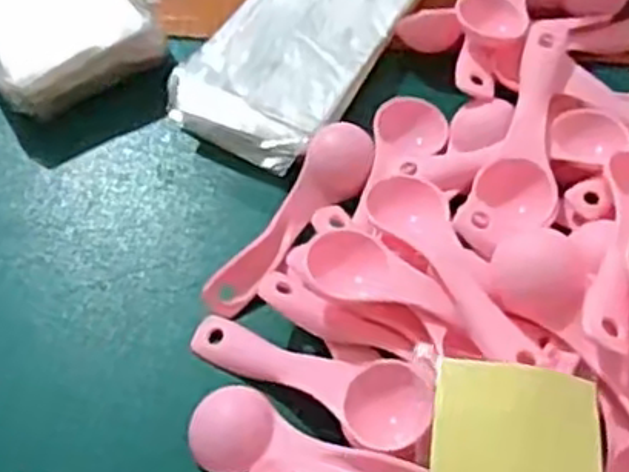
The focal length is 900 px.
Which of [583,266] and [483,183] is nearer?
[583,266]

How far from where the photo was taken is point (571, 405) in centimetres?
32.1

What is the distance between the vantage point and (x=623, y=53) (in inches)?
18.48

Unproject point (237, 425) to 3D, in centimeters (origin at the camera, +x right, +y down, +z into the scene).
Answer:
(-3.1, 7.6, 37.2)

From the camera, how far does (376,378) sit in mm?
367

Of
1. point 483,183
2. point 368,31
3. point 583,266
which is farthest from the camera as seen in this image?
point 368,31

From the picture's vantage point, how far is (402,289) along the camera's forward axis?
37.1cm

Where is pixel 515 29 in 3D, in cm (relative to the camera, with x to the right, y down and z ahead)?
(10.1, -10.3, 43.9)

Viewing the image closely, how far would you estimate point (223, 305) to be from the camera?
0.407m

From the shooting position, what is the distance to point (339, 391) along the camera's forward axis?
366 millimetres

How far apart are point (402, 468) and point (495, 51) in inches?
8.35

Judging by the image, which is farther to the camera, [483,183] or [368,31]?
[368,31]

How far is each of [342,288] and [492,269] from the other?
0.063 meters

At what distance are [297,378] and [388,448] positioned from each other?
4.9 cm

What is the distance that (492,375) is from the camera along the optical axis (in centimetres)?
32.1

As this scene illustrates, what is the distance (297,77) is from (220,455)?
190 millimetres

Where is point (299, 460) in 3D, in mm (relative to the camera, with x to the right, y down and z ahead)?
(-6, 87, 361)

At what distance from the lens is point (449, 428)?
1.036ft

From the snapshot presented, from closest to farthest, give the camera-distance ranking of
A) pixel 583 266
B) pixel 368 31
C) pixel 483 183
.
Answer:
pixel 583 266
pixel 483 183
pixel 368 31

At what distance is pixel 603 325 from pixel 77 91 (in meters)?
0.281

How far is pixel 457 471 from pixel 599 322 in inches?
3.12

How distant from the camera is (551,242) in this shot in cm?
37.3
